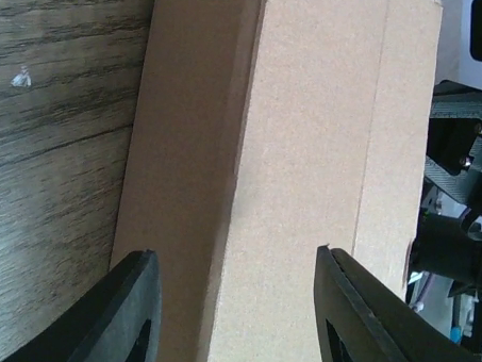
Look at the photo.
[request] How far is the small white scratch at [21, 80] laterally from where the fingertips are in cm? Digits only. Count right as positive.
[reply] -6.0
[request] From the wrist cam's point of view, where is the cardboard at [279, 138] relative to the gripper's aim, horizontally and vertically in cm? Digits only. Positive means right and down.
[reply] [+1.2, -1.5]
[request] The small white scratch at [21, 80] — depth in cm? Digits only.
[reply] 11.4
